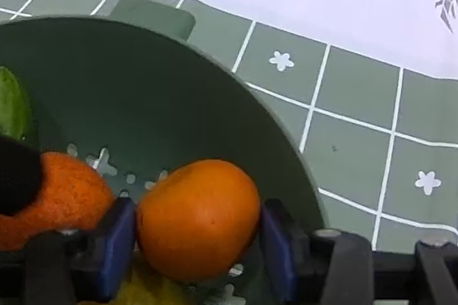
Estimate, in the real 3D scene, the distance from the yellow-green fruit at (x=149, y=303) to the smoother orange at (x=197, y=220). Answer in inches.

The actual distance between the yellow-green fruit at (x=149, y=303) and the smoother orange at (x=197, y=220) is close to 1.6 in.

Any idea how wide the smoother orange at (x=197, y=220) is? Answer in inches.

A grasp on the smoother orange at (x=197, y=220) requires a jaw opening of about 1.5 in.

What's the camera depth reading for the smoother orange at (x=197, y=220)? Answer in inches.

Looking through the camera, the smoother orange at (x=197, y=220) is about 5.1 in away.

